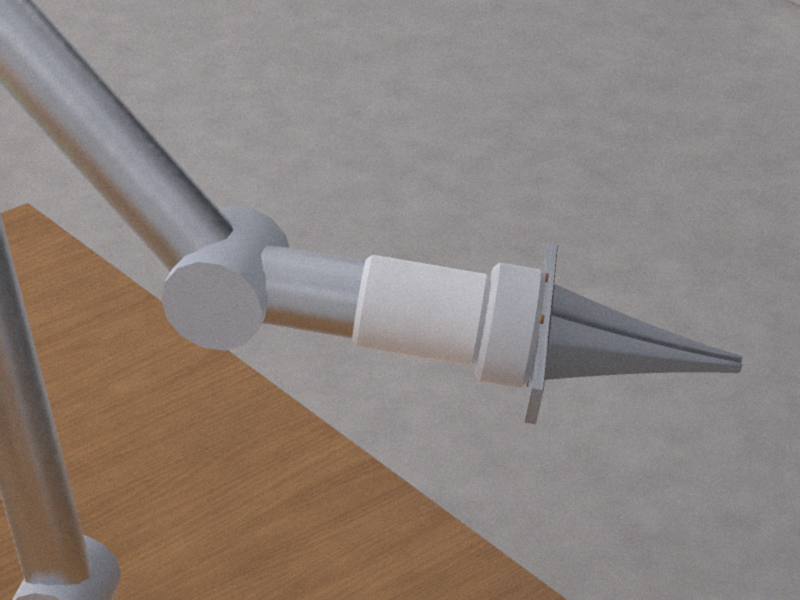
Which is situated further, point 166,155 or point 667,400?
point 667,400

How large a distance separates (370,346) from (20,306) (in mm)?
219

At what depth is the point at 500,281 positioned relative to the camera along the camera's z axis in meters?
1.084

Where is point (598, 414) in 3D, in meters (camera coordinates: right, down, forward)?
(0.262, 0.151, 2.796)

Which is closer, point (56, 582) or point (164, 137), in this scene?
point (56, 582)

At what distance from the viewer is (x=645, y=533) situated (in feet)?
8.499

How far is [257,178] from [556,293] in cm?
222.9

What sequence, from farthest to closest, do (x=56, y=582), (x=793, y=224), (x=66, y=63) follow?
(x=793, y=224), (x=56, y=582), (x=66, y=63)

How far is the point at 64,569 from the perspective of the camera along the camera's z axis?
1269 mm

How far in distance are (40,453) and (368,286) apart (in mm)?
258

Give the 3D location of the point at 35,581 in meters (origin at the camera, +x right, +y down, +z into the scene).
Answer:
(-0.219, 0.169, 1.273)

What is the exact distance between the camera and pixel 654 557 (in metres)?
2.553

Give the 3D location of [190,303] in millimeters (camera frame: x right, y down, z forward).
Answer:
(-107, 2, 1086)

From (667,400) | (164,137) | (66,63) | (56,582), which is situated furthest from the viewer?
(164,137)

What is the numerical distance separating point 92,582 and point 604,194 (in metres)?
2.081

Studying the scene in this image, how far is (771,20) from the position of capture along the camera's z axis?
3.806 meters

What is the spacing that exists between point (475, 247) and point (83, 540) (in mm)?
1901

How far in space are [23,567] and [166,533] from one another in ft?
0.812

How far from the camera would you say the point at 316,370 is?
9.427 ft

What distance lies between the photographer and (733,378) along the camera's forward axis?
286.8 centimetres

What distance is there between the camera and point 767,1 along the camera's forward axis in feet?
12.707

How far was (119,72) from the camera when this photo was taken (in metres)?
3.607

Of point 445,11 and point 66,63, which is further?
point 445,11
